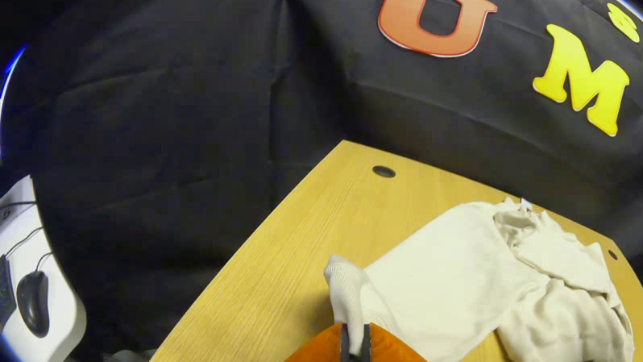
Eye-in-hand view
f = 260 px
Query: The wooden table located at (264, 280) further away than pixel (487, 161)?
Result: nope
Query: Checking: how far is pixel (383, 160) from my camera right now, in cm? Reply in plain English.
Result: Roughly 60.8 cm.
Query: If I'm looking through this camera, how far away is pixel (316, 217), in cm? Reply in plain English.
Result: Its depth is about 36.4 cm.
Query: Which is closer: pixel (172, 147), pixel (311, 184)? Reply in plain English.
Result: It's pixel (311, 184).
Query: What distance is pixel (438, 247) from the camera at, in cm? Reply in plain English.
Result: Around 31.3 cm.
Query: From this vantage point, how far off is pixel (518, 114), in cm? Reply in plain English.
Result: Roughly 49.6 cm.
